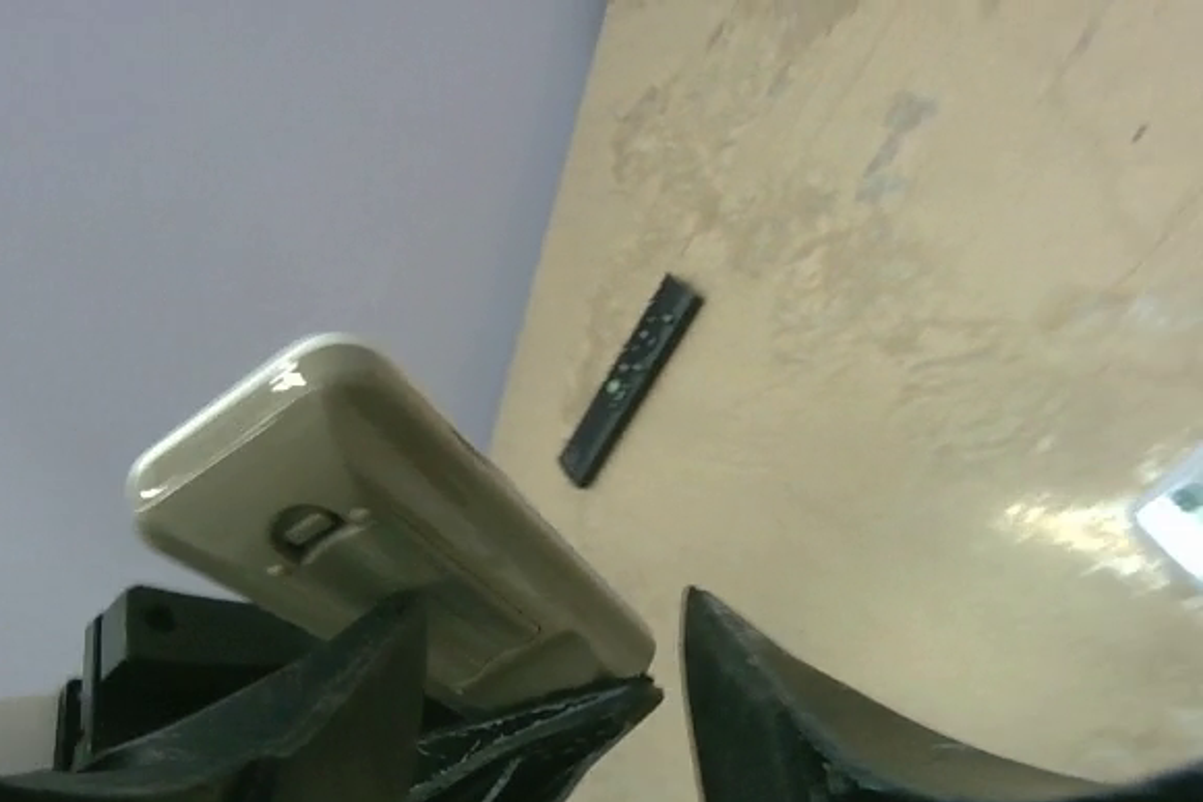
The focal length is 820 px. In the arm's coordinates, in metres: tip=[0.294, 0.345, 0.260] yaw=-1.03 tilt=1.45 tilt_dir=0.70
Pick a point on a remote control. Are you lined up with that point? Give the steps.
Remote control: at (676, 301)
Spot straight below the gripper: (1122, 757)
Gap right in the picture ≈ -0.155 m
Gap up in the picture ≈ 0.301 m
Picture right, in the arm's axes = (cos(yaw), sin(yaw)) = (cos(-1.03), sin(-1.03)) = (0.515, -0.857)
Picture up, in the arm's axes = (-sin(yaw), cos(yaw)) = (0.857, 0.515)
Move = gap right * picture right + gap up * picture up = -0.155 * (0.515, -0.857) + 0.301 * (0.857, 0.515) = (0.178, 0.288) m
Goal = tip + move = (0.294, 0.345) + (0.178, 0.288) = (0.472, 0.633) m
Length of the move = sqrt(0.178^2 + 0.288^2) = 0.339 m
Lined up (within 0.02 m)? 0.339 >= 0.02, so no
